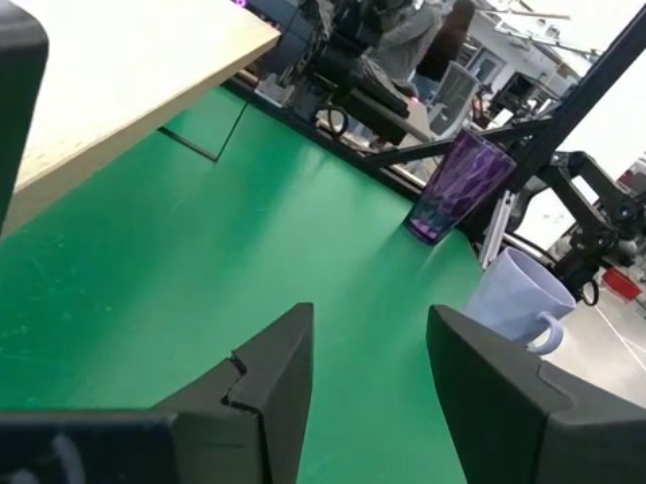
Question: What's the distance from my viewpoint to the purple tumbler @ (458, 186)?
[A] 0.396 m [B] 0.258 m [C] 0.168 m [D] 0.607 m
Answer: D

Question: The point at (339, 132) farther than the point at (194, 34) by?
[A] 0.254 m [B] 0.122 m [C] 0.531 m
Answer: C

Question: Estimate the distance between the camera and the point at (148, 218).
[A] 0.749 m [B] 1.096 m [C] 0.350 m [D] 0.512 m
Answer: C

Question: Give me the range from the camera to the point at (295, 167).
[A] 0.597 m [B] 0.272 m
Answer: A

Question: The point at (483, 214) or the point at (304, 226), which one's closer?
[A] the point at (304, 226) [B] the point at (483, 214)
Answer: A

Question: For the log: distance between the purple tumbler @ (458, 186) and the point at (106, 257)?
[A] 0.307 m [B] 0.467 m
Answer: B

